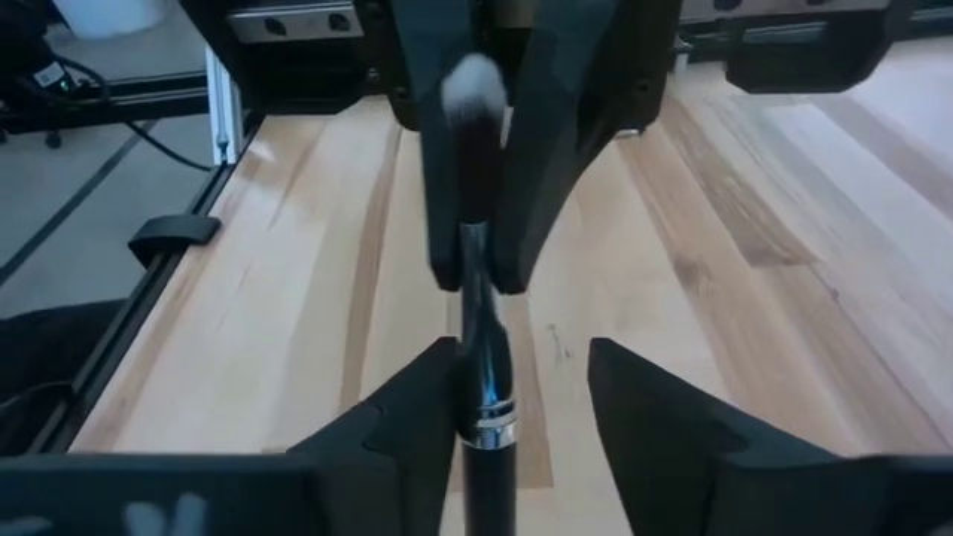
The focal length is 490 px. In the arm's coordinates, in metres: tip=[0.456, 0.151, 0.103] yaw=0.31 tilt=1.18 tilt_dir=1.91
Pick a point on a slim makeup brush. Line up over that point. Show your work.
Slim makeup brush: pixel (471, 90)
Spot straight below the gripper: (525, 354)
Offset right in the image ≈ -0.008 m
Offset up in the image ≈ 0.014 m
Image right, in the arm's axes = (cos(yaw), sin(yaw)) = (cos(0.31), sin(0.31)) = (0.952, 0.305)
Image up, in the arm's axes = (-sin(yaw), cos(yaw)) = (-0.305, 0.952)
Move = offset right * image right + offset up * image up = -0.008 * (0.952, 0.305) + 0.014 * (-0.305, 0.952) = (-0.012, 0.011) m
New position = tip + move = (0.456, 0.151) + (-0.012, 0.011) = (0.444, 0.162) m
Length of the move = sqrt((-0.012)^2 + 0.011^2) = 0.016 m
Lined up to begin with (within 0.02 m)? 0.016 < 0.02, so yes
